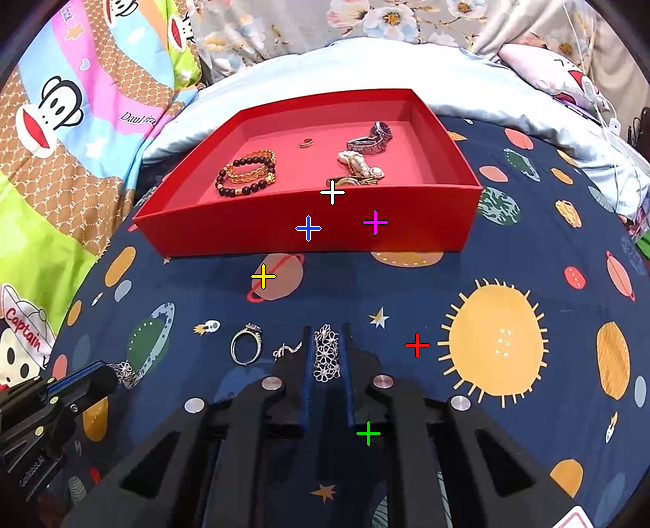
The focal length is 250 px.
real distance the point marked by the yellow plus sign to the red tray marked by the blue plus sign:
4 cm.
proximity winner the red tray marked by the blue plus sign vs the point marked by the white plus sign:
The point marked by the white plus sign.
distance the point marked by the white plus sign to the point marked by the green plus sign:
11 cm.
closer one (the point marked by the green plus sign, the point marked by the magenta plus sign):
The point marked by the green plus sign.
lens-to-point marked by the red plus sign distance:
12 cm.
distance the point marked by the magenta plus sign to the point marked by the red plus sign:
7 cm.
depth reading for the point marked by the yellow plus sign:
16 cm.
